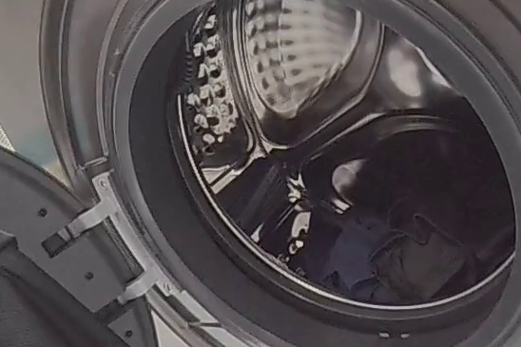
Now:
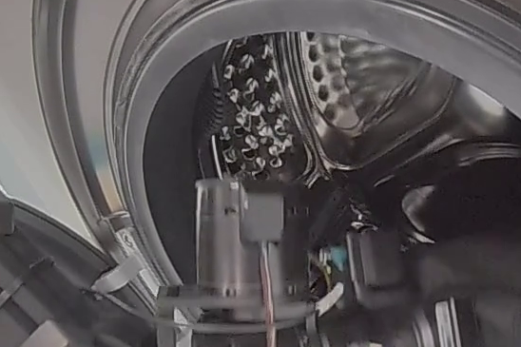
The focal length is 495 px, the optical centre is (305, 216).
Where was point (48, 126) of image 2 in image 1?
[40, 84]
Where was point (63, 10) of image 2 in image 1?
out of view
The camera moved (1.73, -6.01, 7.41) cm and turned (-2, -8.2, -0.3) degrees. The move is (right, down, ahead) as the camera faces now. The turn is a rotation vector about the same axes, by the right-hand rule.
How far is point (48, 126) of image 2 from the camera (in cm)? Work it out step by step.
Same point in image 1: (40, 84)
Lens distortion: too large to triangulate
Estimated depth ≈ 31.6 cm
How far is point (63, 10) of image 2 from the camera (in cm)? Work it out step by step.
Same point in image 1: out of view, so can't triangulate
Estimated depth ≈ 23.2 cm
